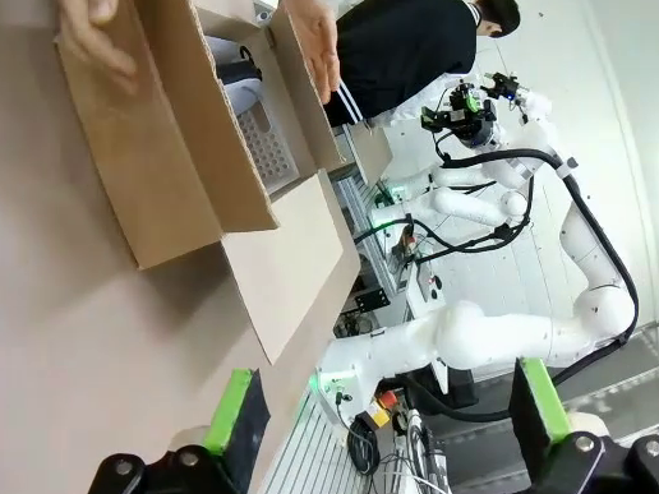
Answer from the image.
**Question:** If you measured from the camera, how much farther would the spot at <396, 220> be than the spot at <409, 358> in millimetres? A rough figure will do.
**Answer:** 1038 mm

**Question:** Find the depth of the spot at <137, 32>. [millimetres] A rough figure will do.
**Answer:** 317 mm

**Question:** Find out if the spot at <557, 3> is farther than 5000 mm from the camera
**Answer:** no

**Question:** Is the spot at <32, 409> nearer than 600 mm to the camera or not?
**Answer:** yes

**Question:** The spot at <137, 32> is how far from the spot at <396, 220> in millimetres? A rough figure will do.
**Answer:** 1750 mm

